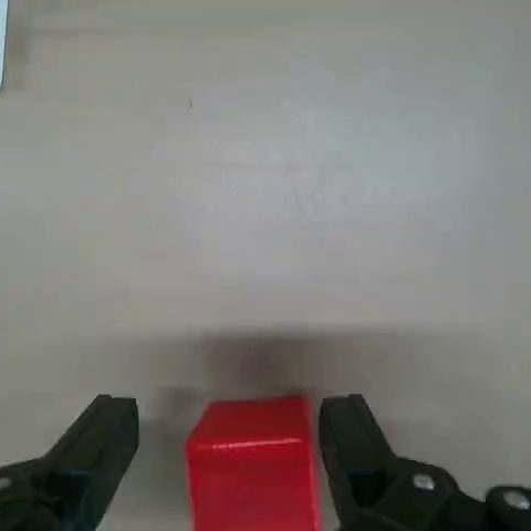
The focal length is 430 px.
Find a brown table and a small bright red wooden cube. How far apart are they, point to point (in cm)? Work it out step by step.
Brown table: at (343, 198), depth ≈ 20.2 cm
Small bright red wooden cube: at (252, 459), depth ≈ 15.0 cm
Offset in the image plane ≈ 10.9 cm
Depth offset = 20.2 − 15.0 = 5.2 cm
Distance = √(offset in the image plane² + depth offset²) = √(10.9² + 5.2²) = 12.1 cm
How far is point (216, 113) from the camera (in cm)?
20.7
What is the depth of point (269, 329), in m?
0.204
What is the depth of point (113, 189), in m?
0.210
